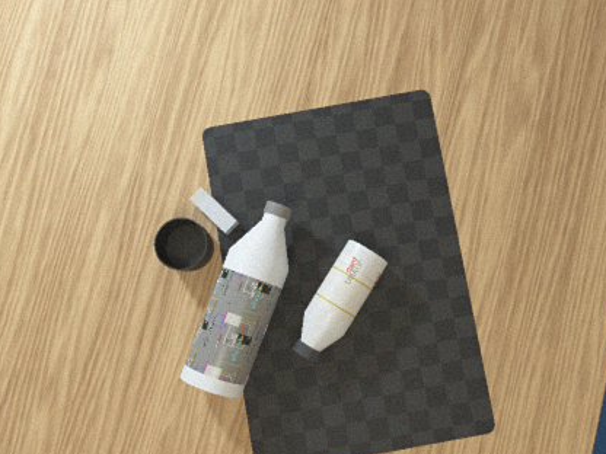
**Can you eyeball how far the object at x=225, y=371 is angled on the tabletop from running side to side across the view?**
69 degrees.

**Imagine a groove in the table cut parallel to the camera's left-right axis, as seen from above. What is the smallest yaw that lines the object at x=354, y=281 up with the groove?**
58 degrees.

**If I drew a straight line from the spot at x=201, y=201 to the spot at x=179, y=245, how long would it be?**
5.6 centimeters.

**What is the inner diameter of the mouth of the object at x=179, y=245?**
5.5 centimeters.

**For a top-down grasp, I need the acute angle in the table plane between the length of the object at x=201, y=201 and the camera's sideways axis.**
44 degrees.

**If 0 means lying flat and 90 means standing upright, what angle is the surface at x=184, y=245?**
0 degrees.

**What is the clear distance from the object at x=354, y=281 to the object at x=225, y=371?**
3.3 centimeters.

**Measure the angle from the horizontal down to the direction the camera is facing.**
80 degrees.

